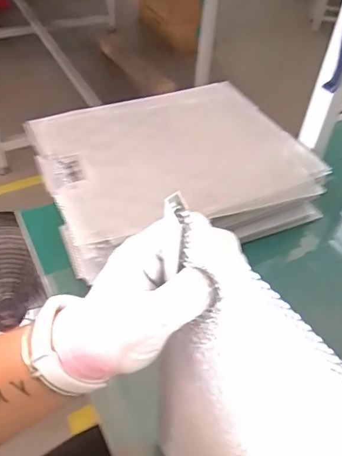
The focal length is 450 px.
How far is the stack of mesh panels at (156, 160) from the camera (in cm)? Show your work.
Opposite edges: (63, 237), (329, 166)
Physical span ≈ 41.7 cm
Apparent span = √((329 − 63)² + (237 − 166)²) = 275 px
Depth = focal length × physical span ÷ apparent span = 450 × 41.7 ÷ 275 = 68.2 cm
